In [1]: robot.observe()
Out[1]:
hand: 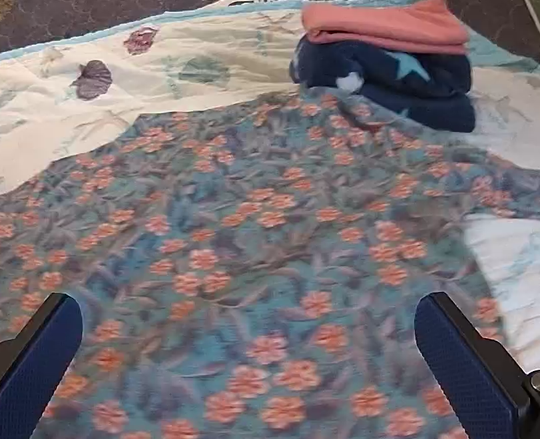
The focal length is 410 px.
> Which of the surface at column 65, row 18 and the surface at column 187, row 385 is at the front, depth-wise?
the surface at column 187, row 385
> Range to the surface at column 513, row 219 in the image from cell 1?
approx. 29.3 centimetres
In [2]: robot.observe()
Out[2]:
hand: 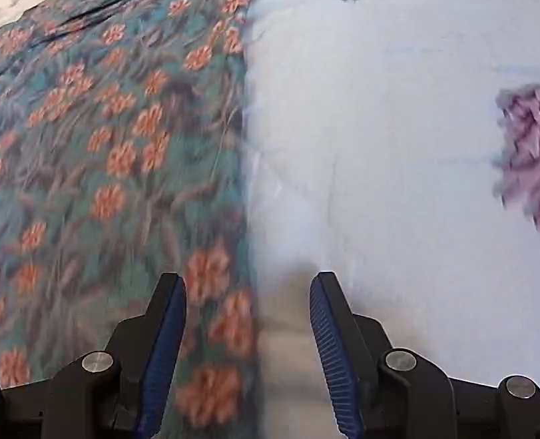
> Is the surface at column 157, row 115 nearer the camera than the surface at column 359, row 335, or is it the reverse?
the surface at column 359, row 335
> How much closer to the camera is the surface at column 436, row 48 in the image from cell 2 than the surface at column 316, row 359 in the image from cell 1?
4.9 centimetres
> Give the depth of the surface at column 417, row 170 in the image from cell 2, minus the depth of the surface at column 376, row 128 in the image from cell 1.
-25.1 centimetres
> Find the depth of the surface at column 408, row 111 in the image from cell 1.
approx. 41.7 centimetres
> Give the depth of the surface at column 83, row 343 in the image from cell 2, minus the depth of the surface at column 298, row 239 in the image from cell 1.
-15.8 centimetres
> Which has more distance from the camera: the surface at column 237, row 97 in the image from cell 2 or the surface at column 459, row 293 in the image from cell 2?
the surface at column 237, row 97 in the image from cell 2
